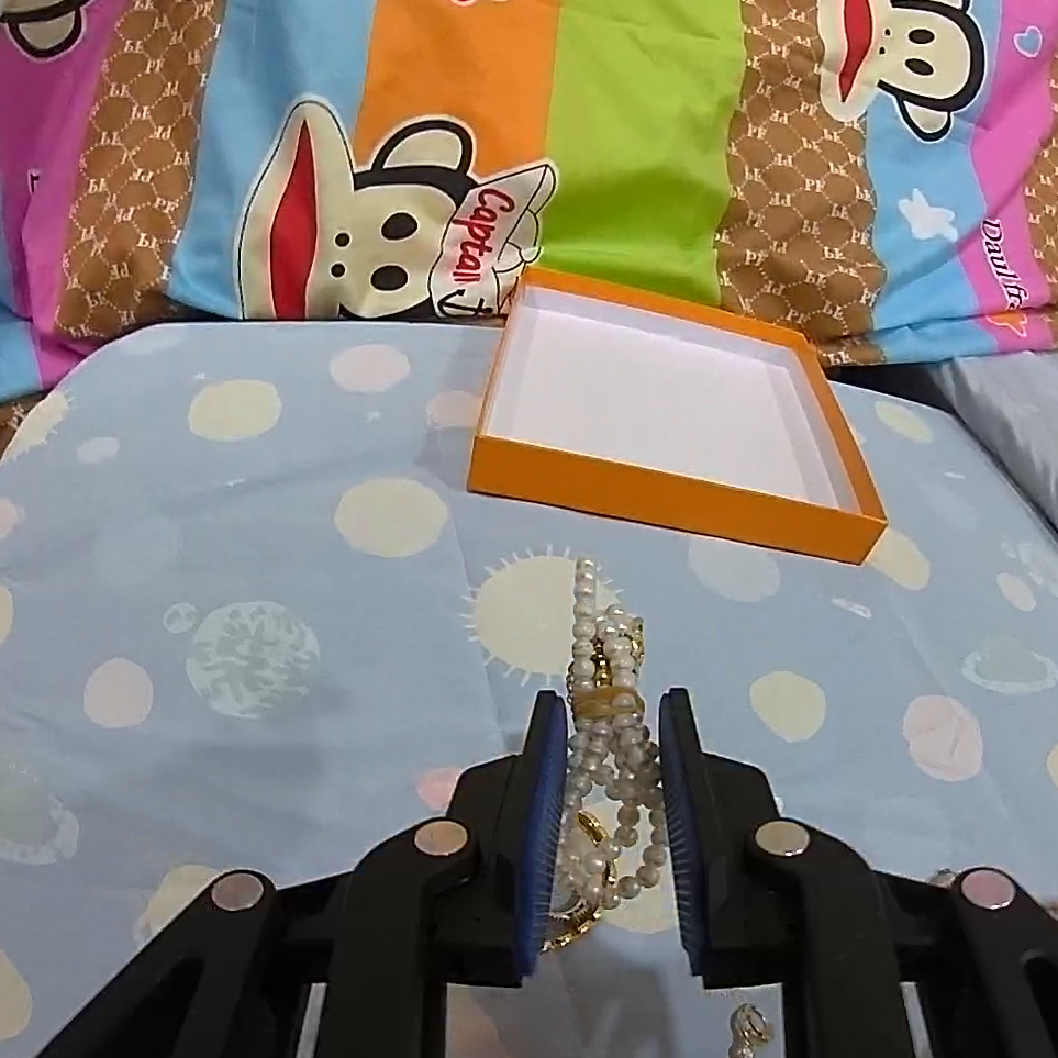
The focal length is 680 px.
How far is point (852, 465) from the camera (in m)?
0.364
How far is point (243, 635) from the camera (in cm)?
22.6
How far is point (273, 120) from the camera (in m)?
0.337
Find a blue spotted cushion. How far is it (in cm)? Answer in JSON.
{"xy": [226, 590], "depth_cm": 23.7}
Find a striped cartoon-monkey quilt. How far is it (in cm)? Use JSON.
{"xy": [611, 41], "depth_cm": 40.1}
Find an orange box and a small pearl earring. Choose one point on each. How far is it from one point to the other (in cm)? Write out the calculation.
Orange box: pixel (666, 502), depth: about 31.4 cm
Small pearl earring: pixel (748, 1040), depth: about 16.4 cm
Difference across the image: about 17.3 cm
Depth difference = 31.4 - 16.4 = 15.0 cm
Distance = sqrt(difference across the image^2 + depth difference^2) = sqrt(17.3^2 + 15.0^2) = 22.9 cm
